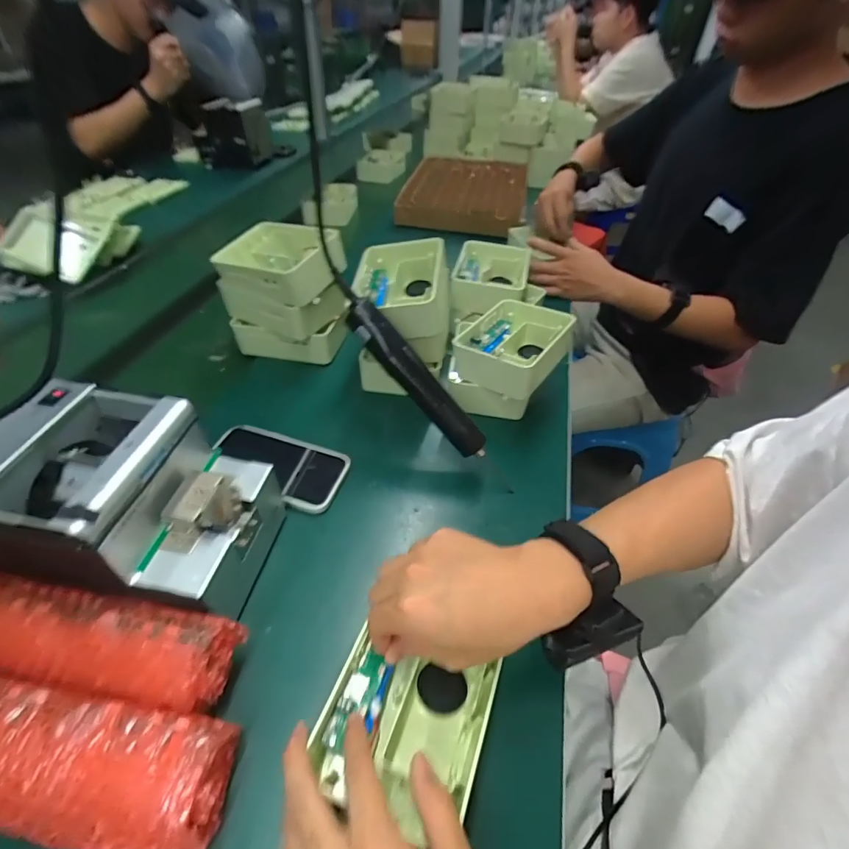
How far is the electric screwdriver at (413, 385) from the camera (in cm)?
46.7
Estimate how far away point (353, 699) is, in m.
0.309
